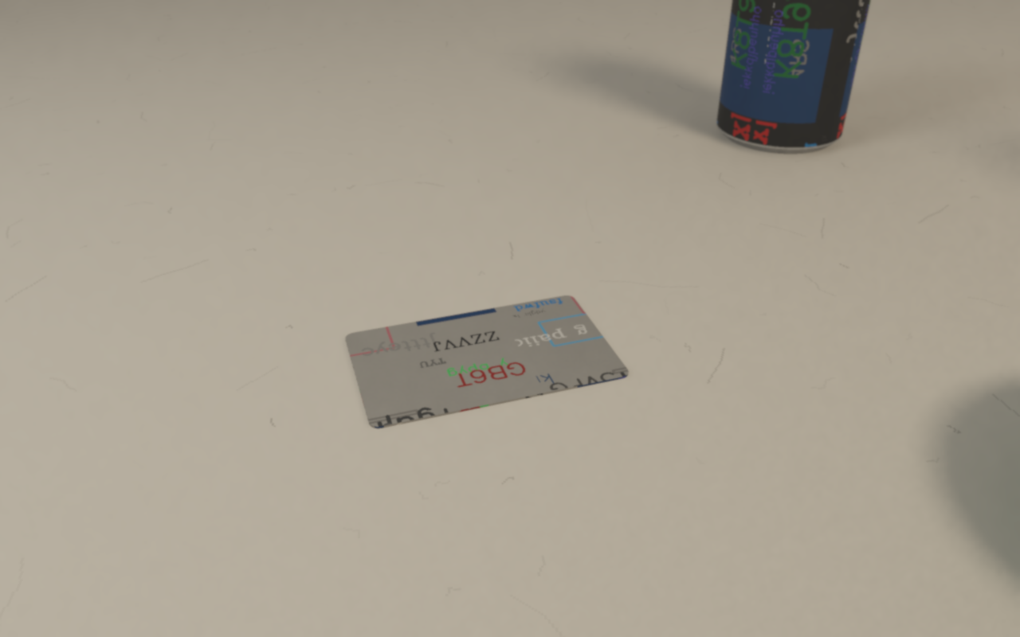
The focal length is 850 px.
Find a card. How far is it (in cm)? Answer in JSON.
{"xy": [478, 360], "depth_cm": 28.4}
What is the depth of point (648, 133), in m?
0.465
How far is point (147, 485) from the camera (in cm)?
23.6
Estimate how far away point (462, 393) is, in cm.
26.9
